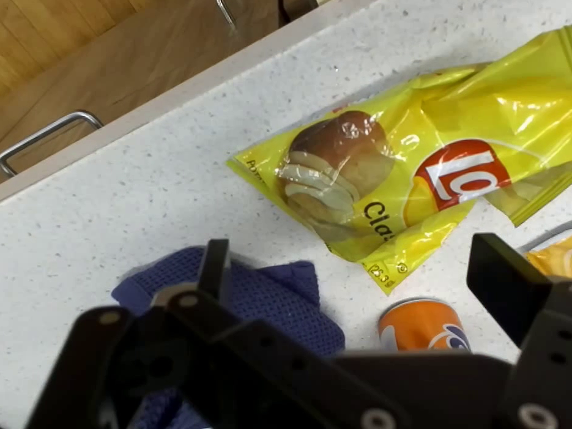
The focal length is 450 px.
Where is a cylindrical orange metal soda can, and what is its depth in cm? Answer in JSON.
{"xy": [418, 325], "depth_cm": 29.3}
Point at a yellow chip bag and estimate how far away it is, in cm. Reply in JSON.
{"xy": [484, 130], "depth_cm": 18.4}
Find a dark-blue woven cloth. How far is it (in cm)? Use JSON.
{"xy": [274, 292], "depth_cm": 27.8}
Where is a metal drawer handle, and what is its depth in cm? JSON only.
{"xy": [76, 115], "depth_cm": 35.8}
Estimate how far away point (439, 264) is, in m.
0.292
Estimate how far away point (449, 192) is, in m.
0.191
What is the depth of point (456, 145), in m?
0.189
